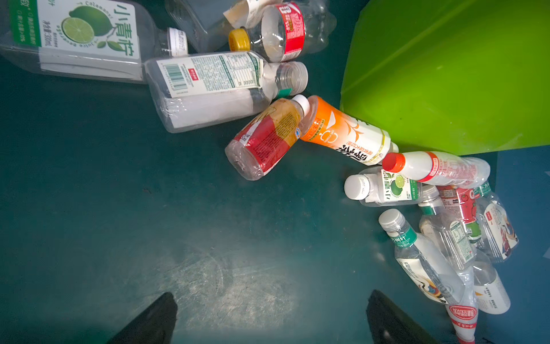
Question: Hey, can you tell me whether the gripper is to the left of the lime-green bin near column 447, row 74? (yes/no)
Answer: yes

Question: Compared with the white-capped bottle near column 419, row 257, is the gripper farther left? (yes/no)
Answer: yes

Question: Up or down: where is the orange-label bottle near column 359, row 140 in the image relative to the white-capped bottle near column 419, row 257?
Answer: up

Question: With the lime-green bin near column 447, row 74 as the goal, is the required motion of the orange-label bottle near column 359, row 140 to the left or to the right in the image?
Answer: right

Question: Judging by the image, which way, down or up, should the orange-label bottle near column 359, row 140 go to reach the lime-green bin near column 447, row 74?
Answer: up

